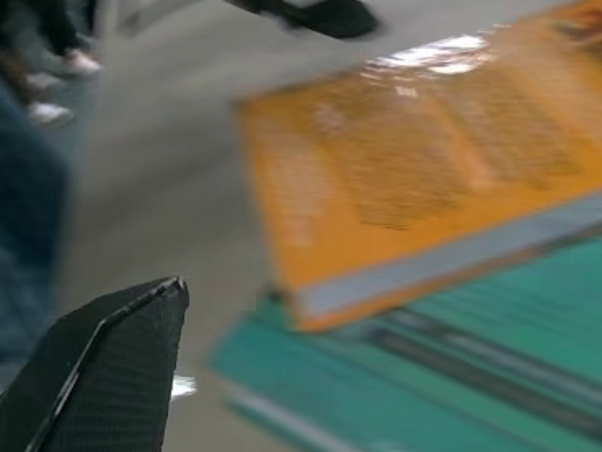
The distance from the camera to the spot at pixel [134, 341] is 8 cm.
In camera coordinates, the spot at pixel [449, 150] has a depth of 29 cm.
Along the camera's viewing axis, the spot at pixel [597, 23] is 33 cm out.
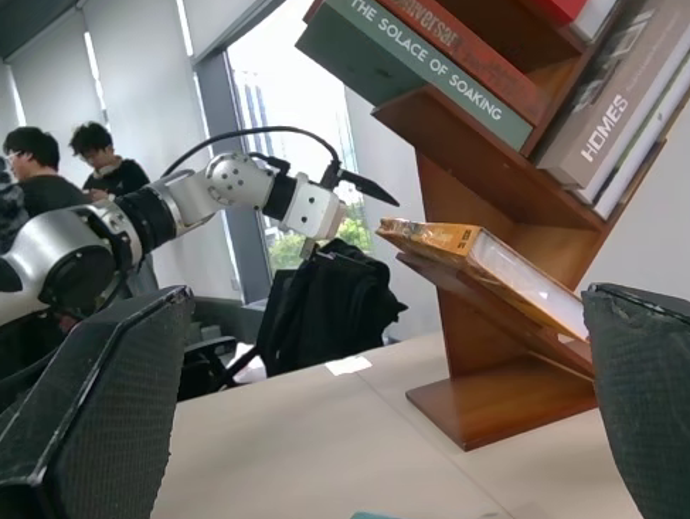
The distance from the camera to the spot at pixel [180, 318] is 10 cm.
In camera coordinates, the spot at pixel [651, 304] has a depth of 8 cm.
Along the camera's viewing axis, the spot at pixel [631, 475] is 9 cm out.
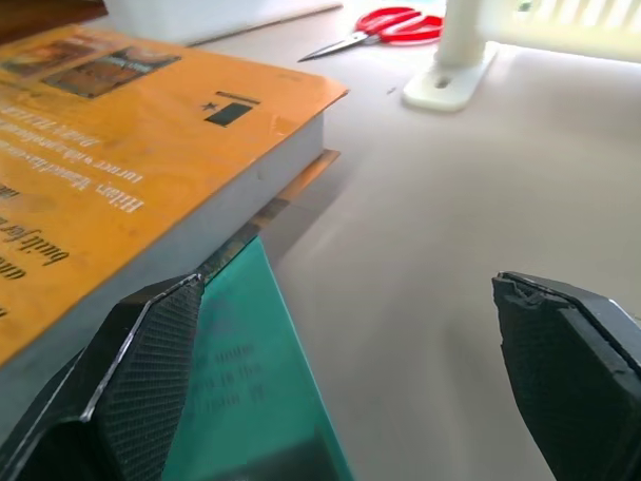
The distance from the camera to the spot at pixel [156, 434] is 7 cm.
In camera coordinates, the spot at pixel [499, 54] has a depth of 30 cm.
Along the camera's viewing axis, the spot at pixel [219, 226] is 14 cm out.
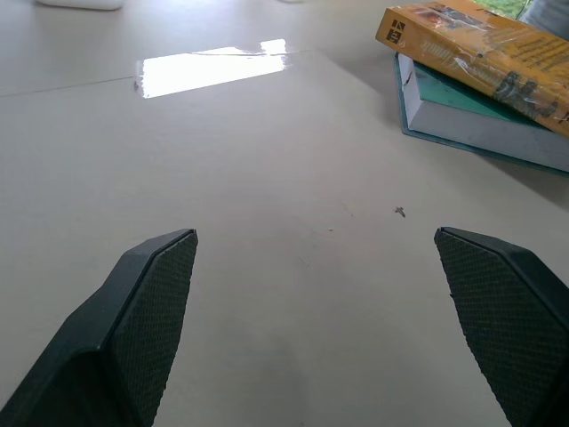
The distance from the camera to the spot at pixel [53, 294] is 14 cm.
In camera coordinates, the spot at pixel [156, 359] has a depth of 7 cm.
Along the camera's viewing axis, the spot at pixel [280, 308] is 15 cm out.
